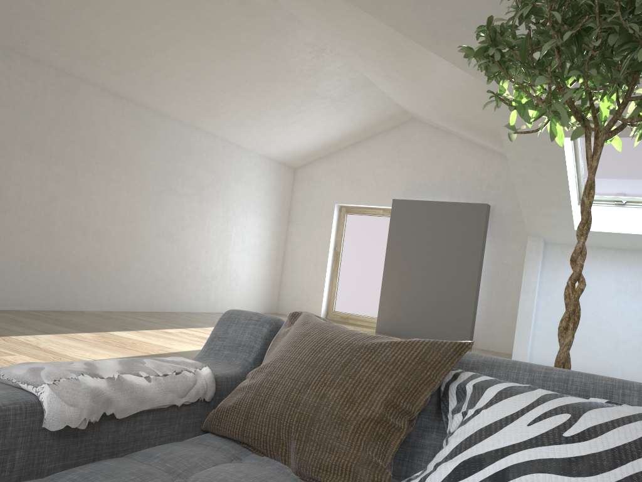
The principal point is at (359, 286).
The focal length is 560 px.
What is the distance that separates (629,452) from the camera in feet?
3.05

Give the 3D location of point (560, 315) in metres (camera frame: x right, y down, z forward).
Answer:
(2.69, 0.39, 7.45)

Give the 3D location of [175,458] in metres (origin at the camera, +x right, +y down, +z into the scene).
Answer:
(-0.38, 0.35, 1.15)

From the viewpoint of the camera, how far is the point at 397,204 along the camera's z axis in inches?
363

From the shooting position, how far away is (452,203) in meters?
8.78

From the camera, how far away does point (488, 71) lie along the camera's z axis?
1618 millimetres

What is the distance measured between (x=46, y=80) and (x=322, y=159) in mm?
4969

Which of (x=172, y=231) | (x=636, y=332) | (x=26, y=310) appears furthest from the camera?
(x=172, y=231)

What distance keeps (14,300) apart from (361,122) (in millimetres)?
5691

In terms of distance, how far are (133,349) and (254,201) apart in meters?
5.33

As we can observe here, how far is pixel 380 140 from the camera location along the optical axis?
978 centimetres

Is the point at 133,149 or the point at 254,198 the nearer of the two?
the point at 133,149

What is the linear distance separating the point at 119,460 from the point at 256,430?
0.28 meters

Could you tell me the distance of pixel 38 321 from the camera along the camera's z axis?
5.61 meters

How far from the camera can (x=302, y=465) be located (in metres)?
1.15

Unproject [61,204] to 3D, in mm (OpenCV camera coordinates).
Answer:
(-3525, -979, 6574)

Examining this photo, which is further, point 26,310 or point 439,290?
point 439,290

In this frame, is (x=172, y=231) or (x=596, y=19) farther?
(x=172, y=231)

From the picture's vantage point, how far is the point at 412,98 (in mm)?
7762

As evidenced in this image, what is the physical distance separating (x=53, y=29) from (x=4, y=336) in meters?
3.28

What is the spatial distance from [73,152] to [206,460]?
21.6 ft

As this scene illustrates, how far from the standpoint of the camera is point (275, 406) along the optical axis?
48.2 inches

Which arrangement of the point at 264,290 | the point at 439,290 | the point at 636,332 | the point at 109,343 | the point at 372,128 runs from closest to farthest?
the point at 109,343
the point at 636,332
the point at 439,290
the point at 372,128
the point at 264,290
